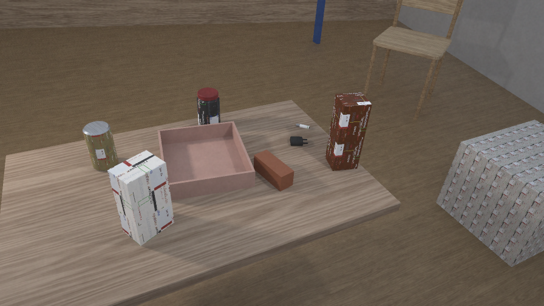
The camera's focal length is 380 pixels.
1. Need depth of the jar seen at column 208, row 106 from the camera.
114.7cm
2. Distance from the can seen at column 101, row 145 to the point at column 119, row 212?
24.1cm
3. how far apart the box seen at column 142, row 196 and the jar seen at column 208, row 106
44.5cm
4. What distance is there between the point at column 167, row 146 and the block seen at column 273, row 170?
34.7cm
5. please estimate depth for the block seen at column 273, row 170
98.7cm
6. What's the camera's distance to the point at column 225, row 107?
262.7cm
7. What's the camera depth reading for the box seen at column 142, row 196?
77.1cm
